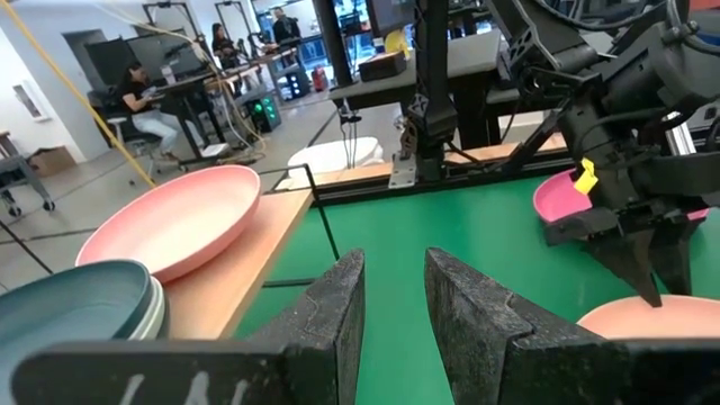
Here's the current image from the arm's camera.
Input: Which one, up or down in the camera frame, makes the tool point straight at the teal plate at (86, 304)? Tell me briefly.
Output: Needs to go down.
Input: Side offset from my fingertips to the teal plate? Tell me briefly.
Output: Best guess: 22.5 cm to the left.
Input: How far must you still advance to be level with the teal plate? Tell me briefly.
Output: Approximately 13.8 cm.
